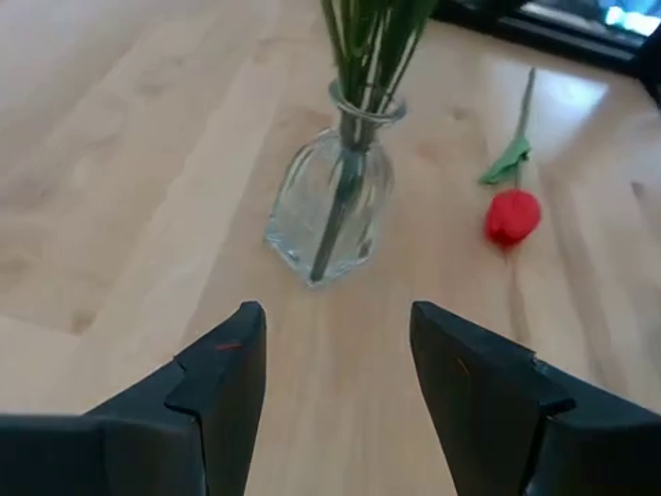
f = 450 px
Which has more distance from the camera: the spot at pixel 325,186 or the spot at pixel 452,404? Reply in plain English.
Ranking the spot at pixel 452,404 and the spot at pixel 325,186 by depth, the farther comes out as the spot at pixel 325,186.
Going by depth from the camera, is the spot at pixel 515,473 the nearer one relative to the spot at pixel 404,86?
Yes.
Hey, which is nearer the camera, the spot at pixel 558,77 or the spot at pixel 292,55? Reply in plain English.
Of the spot at pixel 558,77 and the spot at pixel 292,55, the lower depth value goes to the spot at pixel 292,55.
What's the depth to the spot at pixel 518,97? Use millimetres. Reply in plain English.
The photo places the spot at pixel 518,97 at a depth of 505 mm.
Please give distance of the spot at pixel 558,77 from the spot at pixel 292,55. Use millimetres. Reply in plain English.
The real-world distance between the spot at pixel 558,77 and the spot at pixel 292,55 is approximately 336 mm.
